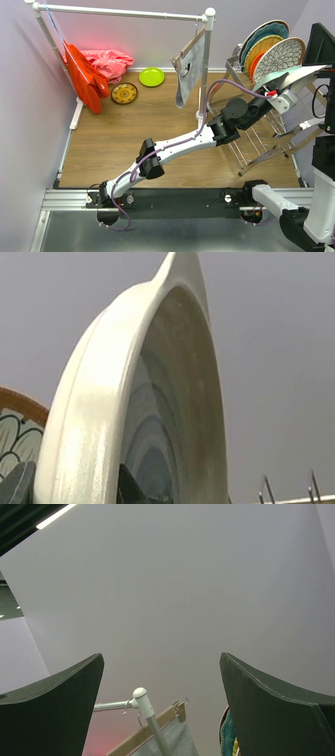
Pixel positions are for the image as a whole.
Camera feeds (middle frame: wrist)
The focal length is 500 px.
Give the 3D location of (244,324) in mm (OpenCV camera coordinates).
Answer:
(66, -46, 453)

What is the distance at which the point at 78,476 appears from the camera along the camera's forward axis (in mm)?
105

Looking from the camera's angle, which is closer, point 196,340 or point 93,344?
point 93,344

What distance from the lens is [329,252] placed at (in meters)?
0.403

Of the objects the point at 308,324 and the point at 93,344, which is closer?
the point at 93,344

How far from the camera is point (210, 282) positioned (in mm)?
455

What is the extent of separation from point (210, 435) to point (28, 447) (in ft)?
0.431

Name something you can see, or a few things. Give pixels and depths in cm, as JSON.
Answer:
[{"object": "tray", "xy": [123, 407], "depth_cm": 11.3}]

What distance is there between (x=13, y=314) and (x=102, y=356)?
1.705 feet

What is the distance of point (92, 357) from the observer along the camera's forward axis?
12.3 cm

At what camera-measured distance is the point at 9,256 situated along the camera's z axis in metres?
0.570

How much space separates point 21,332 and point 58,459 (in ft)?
1.740

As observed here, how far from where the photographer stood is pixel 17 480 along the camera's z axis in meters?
0.120

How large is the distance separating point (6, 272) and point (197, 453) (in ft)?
1.404

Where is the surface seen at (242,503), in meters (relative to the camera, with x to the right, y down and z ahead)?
(0.076, 0.129, 0.518)

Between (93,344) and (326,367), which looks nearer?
(93,344)

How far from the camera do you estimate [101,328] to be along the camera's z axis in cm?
13.1

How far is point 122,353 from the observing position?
0.398 feet
